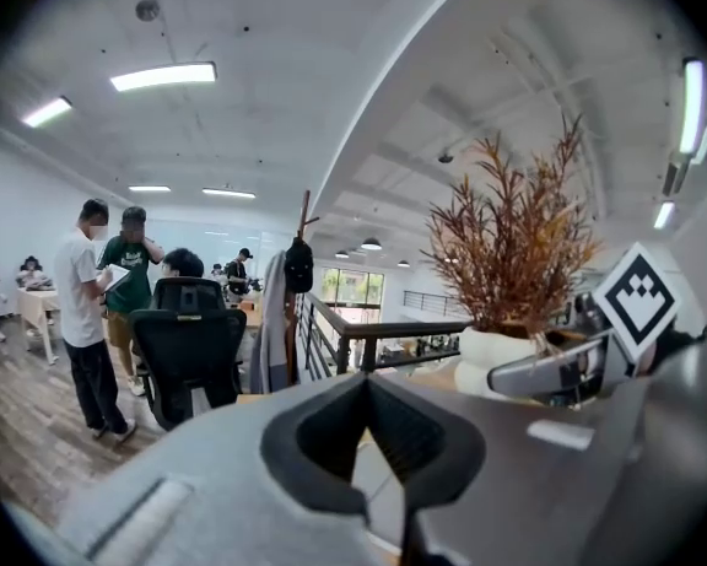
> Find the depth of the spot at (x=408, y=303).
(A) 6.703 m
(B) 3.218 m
(A)
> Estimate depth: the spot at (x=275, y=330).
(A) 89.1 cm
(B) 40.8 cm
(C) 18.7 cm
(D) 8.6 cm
(A)
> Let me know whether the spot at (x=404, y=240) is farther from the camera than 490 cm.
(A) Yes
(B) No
(A)
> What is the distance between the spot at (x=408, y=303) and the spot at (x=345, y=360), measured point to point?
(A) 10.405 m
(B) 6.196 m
(B)
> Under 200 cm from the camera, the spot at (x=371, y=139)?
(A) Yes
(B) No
(A)
